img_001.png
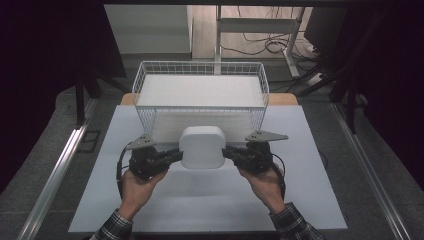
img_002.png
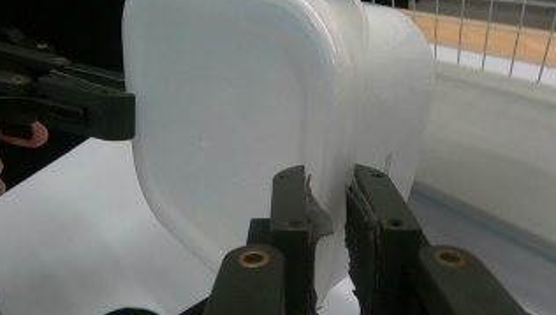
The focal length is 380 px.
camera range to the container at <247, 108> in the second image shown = 14.3cm.
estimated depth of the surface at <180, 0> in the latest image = 15.8cm.
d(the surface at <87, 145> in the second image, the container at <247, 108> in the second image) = 40.6cm.
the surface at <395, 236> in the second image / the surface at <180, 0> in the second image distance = 13.1cm.
